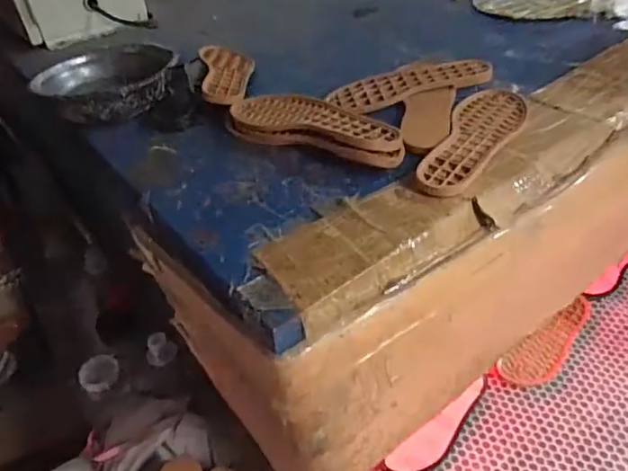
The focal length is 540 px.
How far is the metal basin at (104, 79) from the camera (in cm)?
86.6
